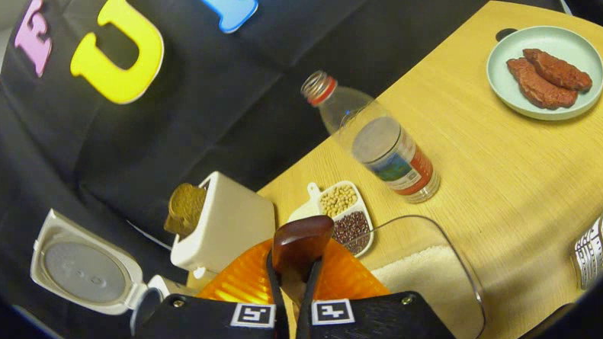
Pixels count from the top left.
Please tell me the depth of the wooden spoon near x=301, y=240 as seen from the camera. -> 0.101 meters
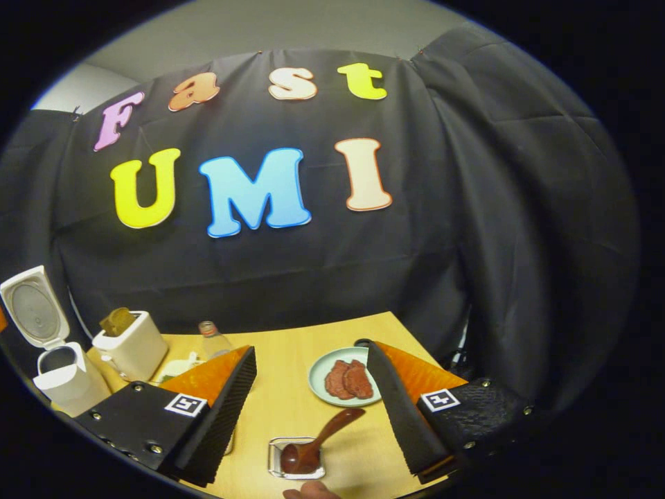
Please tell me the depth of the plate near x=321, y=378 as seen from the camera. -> 0.416 meters
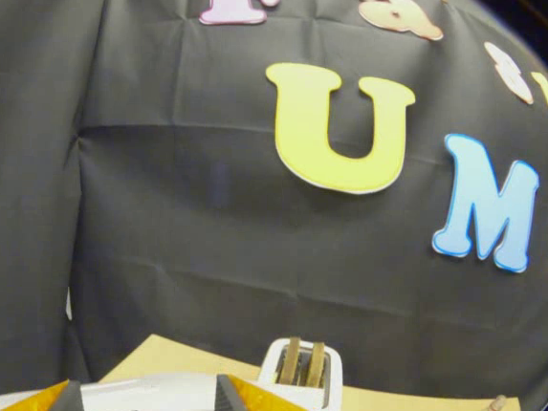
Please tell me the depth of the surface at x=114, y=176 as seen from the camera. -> 0.715 meters
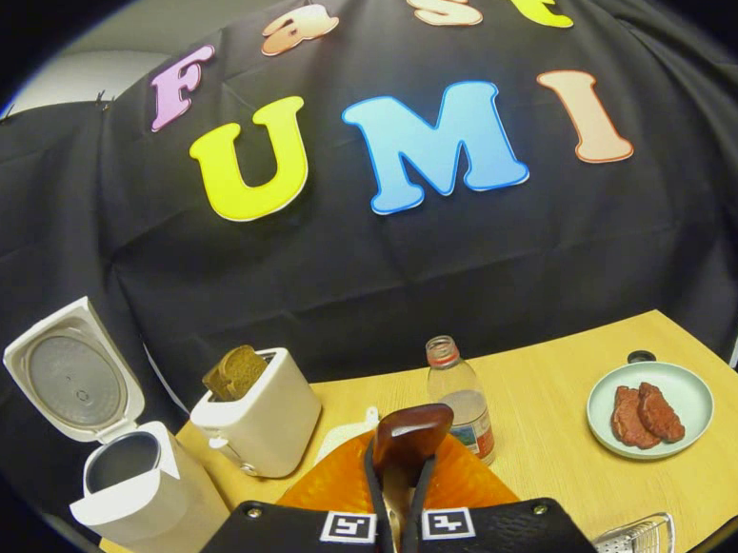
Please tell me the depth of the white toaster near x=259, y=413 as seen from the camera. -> 0.381 meters
